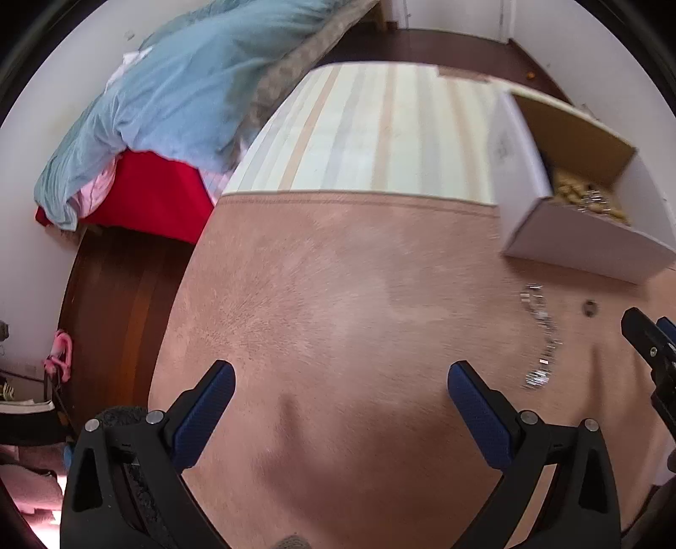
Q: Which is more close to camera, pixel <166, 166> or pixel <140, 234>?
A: Pixel <166, 166>.
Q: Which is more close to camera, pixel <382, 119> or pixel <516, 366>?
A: Pixel <516, 366>.
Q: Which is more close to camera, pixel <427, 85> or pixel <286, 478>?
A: Pixel <286, 478>.
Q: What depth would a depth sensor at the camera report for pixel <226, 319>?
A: About 0.183 m.
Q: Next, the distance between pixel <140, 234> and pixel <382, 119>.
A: About 1.150 m.
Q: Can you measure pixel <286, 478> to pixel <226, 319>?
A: About 0.124 m.
